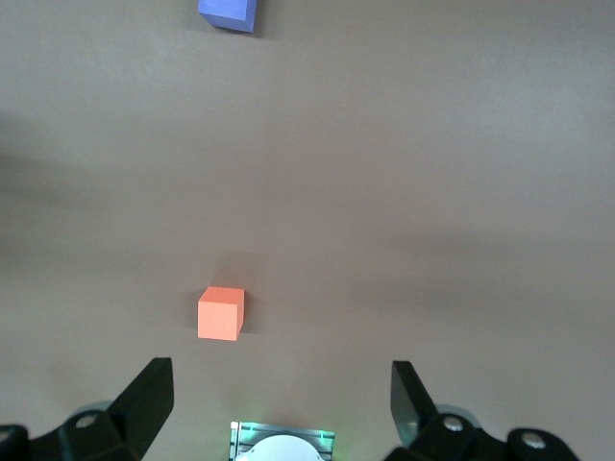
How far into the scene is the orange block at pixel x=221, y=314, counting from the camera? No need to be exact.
573 millimeters

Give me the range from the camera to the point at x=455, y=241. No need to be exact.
601 millimeters

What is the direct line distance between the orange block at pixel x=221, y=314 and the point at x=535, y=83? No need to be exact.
581 millimeters

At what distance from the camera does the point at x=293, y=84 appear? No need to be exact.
539 millimeters

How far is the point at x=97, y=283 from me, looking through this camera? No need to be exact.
622 millimeters

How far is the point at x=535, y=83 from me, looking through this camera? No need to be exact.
537 millimeters

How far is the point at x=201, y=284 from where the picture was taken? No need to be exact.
622 millimeters

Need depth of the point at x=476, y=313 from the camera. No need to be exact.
635 millimeters

